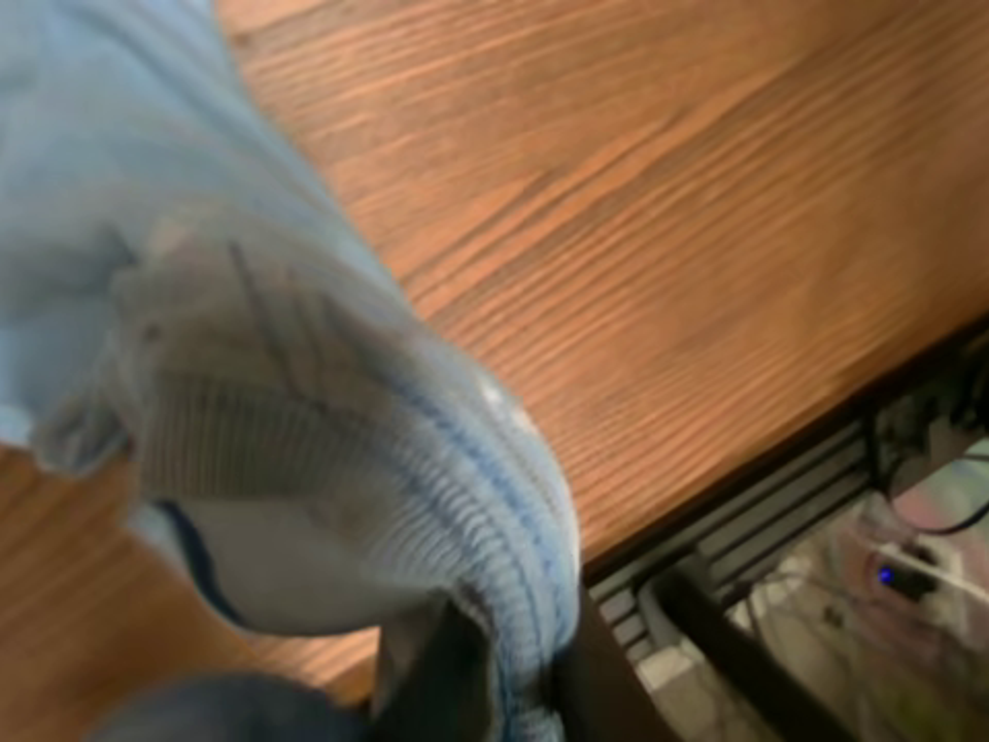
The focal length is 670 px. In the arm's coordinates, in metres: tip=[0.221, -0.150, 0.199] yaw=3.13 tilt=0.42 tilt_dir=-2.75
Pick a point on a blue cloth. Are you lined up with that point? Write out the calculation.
Blue cloth: pixel (132, 291)
Going straight down, the gripper lands at: (331, 318)
Gap right in the picture ≈ -0.068 m
Gap up in the picture ≈ 0.019 m
Picture right, in the arm's axes = (cos(yaw), sin(yaw)) = (cos(3.13), sin(3.13)) = (-1.000, 0.012)
Picture up, in the arm's axes = (-sin(yaw), cos(yaw)) = (-0.012, -1.000)
Move = gap right × picture right + gap up × picture up = -0.068 × (-1.000, 0.012) + 0.019 × (-0.012, -1.000) = (0.068, -0.020) m
Target = tip + move = (0.221, -0.150) + (0.068, -0.020) = (0.289, -0.170) m
Length of the move = √(0.068² + (-0.020)²) = 0.071 m
Lined up (within 0.02 m)? 0.071 ≥ 0.02, so no
